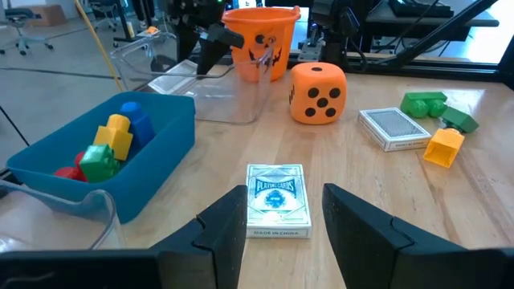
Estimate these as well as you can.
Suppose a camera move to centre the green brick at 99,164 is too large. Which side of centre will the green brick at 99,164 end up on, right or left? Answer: right
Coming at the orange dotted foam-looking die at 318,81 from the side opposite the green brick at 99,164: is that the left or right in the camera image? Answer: right
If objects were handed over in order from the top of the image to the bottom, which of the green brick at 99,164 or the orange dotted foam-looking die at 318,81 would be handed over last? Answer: the green brick
